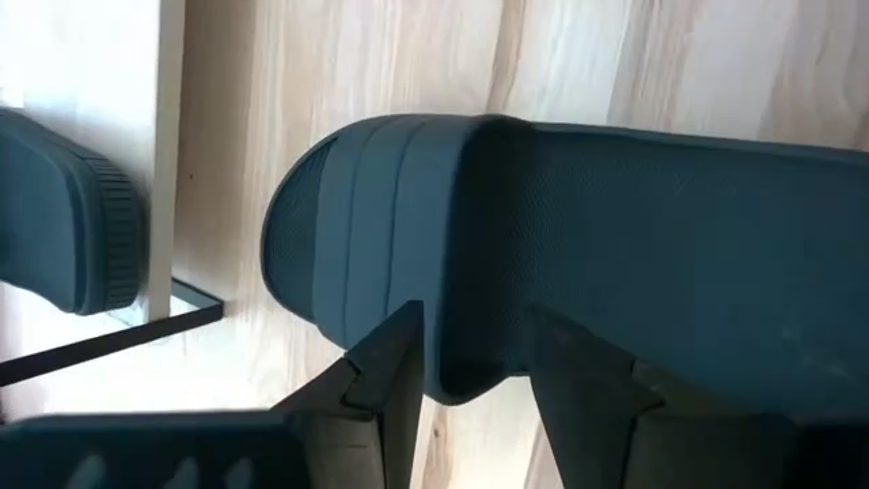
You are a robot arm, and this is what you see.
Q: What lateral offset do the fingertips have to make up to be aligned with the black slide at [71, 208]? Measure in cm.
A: Left: 17.1 cm.
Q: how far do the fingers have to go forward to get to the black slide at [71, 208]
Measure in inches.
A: Around 3.4 in.
